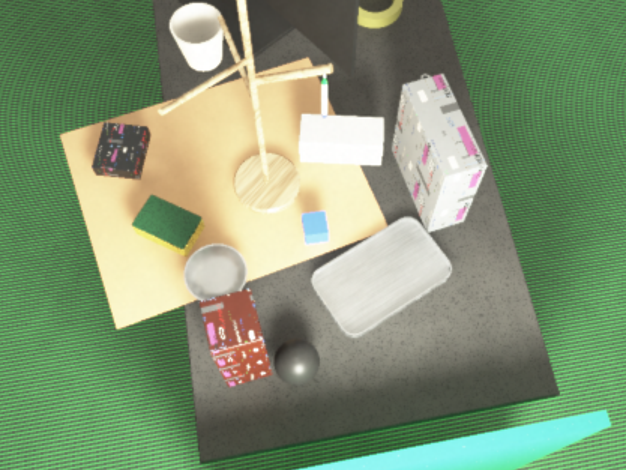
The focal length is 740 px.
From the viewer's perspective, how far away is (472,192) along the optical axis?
3.623 feet

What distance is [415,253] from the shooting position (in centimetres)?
118.0

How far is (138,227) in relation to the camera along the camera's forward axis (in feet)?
3.82

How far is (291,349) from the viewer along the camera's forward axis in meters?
1.06

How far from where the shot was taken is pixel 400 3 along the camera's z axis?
135.4 cm

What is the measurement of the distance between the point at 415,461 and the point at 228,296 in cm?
31.5

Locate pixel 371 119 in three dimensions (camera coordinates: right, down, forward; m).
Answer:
(0.096, -0.189, 1.208)

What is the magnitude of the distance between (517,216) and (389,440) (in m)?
0.66

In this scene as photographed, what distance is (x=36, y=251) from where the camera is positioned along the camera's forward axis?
187.7 centimetres

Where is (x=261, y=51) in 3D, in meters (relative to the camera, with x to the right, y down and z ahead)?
(-0.091, -0.330, 1.337)

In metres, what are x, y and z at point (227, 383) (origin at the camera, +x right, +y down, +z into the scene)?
(-0.122, 0.214, 1.082)

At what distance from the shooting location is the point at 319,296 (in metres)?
1.15

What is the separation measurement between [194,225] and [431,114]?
40.3 centimetres

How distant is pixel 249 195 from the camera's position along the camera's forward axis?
120.9 centimetres

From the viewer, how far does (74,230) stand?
1899 millimetres
